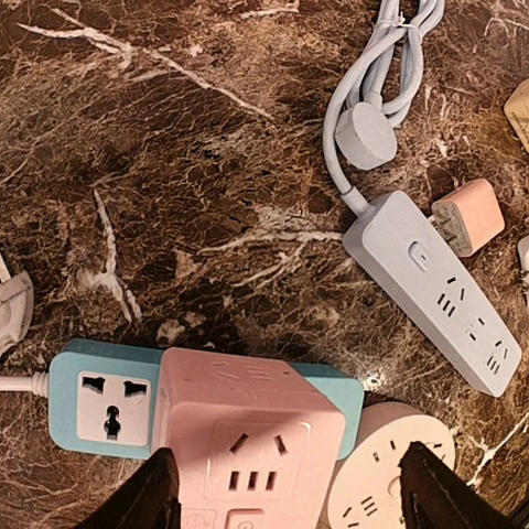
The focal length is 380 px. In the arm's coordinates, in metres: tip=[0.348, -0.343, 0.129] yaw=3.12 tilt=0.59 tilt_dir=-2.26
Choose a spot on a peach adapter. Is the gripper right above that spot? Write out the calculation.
Peach adapter: pixel (254, 435)
Going straight down, the gripper lands at: (268, 440)
Offset right in the picture: about -0.005 m
Offset up in the picture: about 0.002 m
Picture right, in the arm's axes = (cos(yaw), sin(yaw)) = (cos(3.12), sin(3.12)) = (-1.000, 0.022)
Picture up, in the arm's axes = (-sin(yaw), cos(yaw)) = (-0.022, -1.000)
Move = offset right * picture right + offset up * picture up = -0.005 * (-1.000, 0.022) + 0.002 * (-0.022, -1.000) = (0.005, -0.002) m
New position = tip + move = (0.348, -0.343) + (0.005, -0.002) = (0.353, -0.345) m
Length of the move = sqrt(0.005^2 + (-0.002)^2) = 0.005 m
Lined up (within 0.02 m)? 0.005 < 0.02, so yes
